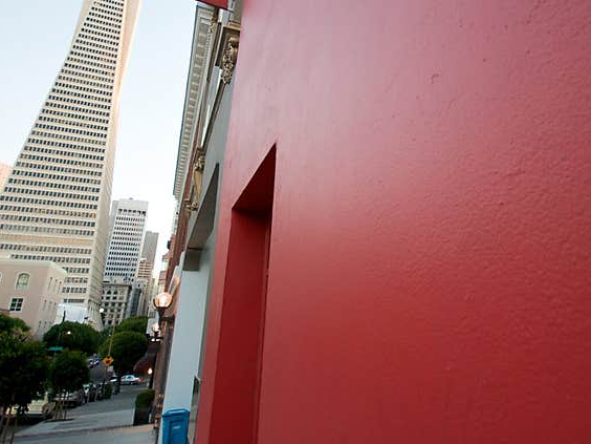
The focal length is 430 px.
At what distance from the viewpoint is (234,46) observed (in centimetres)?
562

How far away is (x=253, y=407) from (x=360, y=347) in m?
2.98

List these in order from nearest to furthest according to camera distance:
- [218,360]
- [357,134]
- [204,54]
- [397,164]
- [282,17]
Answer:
[397,164] < [357,134] < [282,17] < [218,360] < [204,54]

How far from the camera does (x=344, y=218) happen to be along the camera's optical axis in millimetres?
1360

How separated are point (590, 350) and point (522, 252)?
0.17 metres

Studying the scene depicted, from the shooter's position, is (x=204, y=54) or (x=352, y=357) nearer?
(x=352, y=357)

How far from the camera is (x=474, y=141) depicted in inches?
30.7

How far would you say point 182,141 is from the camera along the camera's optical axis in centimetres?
2104

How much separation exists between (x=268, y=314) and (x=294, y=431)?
74cm

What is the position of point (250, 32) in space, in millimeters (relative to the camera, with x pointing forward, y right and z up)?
(4134, -404, 1797)

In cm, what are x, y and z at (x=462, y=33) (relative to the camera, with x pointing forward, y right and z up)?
(84, 34, 39)

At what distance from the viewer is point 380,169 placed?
1147 millimetres

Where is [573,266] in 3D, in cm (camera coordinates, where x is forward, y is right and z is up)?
(56, 38, -6)

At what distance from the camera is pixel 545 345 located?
582 millimetres

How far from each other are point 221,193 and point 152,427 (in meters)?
13.1

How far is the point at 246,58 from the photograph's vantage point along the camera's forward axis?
4.14 m

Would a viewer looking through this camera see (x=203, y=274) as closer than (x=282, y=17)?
No

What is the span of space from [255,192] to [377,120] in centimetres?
225

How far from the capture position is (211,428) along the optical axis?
3688 millimetres

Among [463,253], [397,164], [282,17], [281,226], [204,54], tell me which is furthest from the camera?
[204,54]

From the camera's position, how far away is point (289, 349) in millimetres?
1760

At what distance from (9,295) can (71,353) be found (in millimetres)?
43417

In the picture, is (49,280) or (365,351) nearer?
(365,351)
